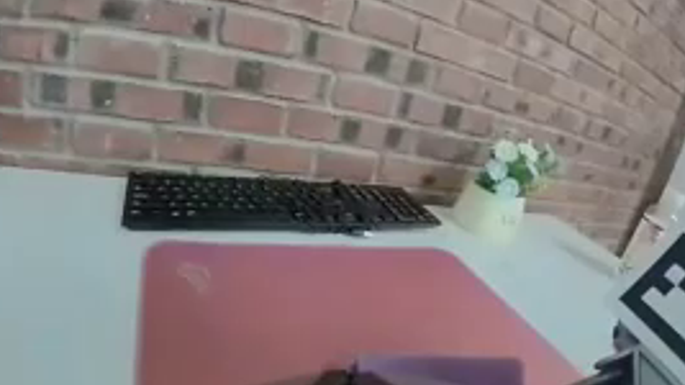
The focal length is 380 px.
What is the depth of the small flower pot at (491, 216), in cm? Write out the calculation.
Physical size ≈ 11.8 cm
Edges: (455, 204), (518, 224)
Size in pixels = sqrt((518 - 455)^2 + (224 - 204)^2) = 66 px
Depth = focal length * physical size / size in pixels = 380 * 11.8 / 66 = 67.9 cm
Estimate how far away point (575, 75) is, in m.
0.792
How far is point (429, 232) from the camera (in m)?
0.605
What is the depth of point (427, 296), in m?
0.429
